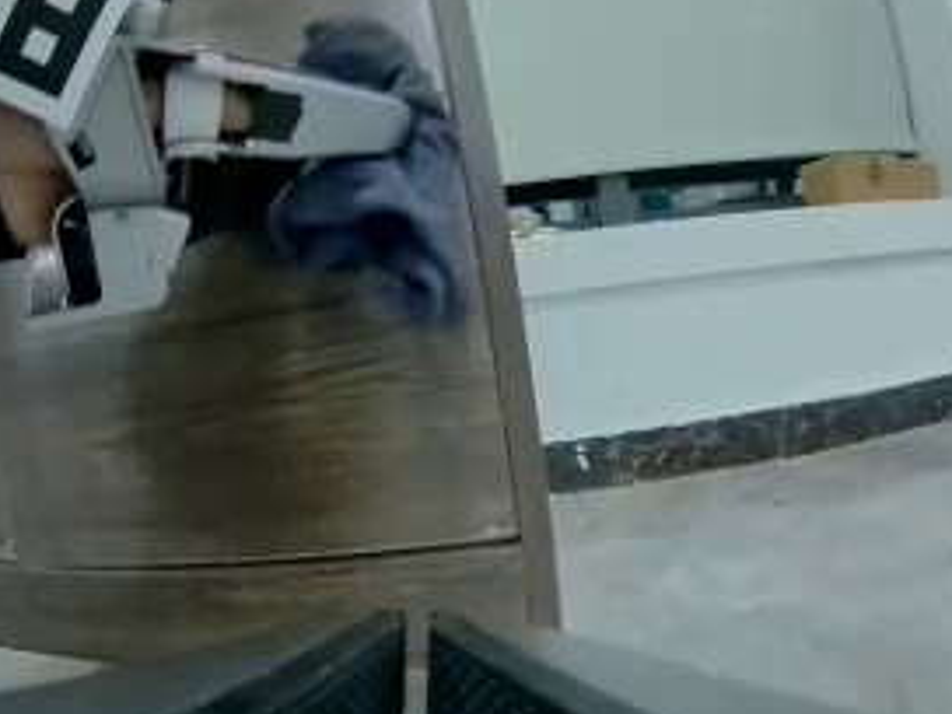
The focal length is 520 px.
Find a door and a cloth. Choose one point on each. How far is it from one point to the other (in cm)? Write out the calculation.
Door: pixel (239, 404), depth: about 29.1 cm
Cloth: pixel (369, 194), depth: about 21.5 cm
Gap across the image: about 12.7 cm
Depth gap = 29.1 - 21.5 = 7.6 cm
Straight-line distance = sqrt(gap across the image^2 + depth gap^2) = sqrt(12.7^2 + 7.6^2) = 14.8 cm
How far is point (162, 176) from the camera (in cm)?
17.5
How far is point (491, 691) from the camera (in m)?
0.08
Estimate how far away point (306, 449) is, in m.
0.29
